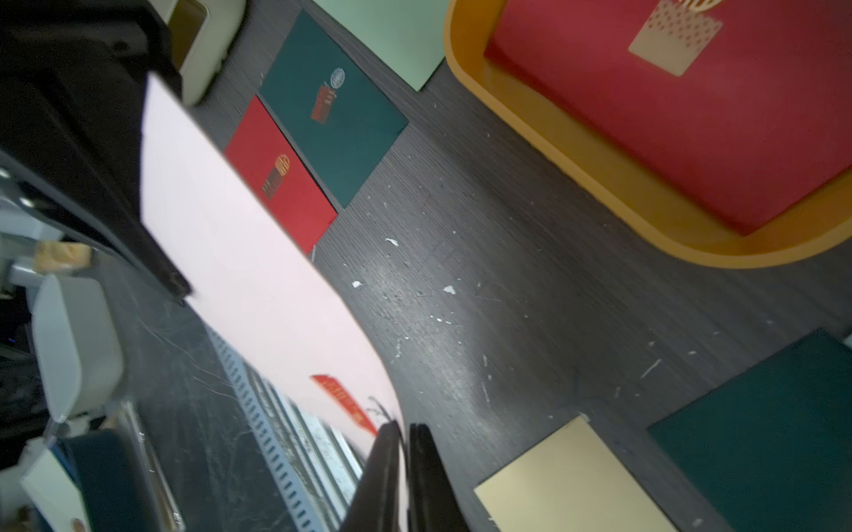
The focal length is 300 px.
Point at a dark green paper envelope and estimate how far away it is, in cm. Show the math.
Pixel: (344, 146)
Edge pixels: (292, 139), (363, 73)
Span in pixels = √((363 − 292)² + (139 − 73)²) = 97 px
Real span ≈ 11.9 cm
Distance = focal length × real span / span in pixels = 300 × 11.9 / 97 = 36.8 cm
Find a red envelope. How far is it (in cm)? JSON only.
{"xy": [262, 156], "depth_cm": 40.6}
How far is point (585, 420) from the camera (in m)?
0.225
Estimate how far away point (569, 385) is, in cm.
23.0
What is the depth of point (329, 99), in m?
0.349
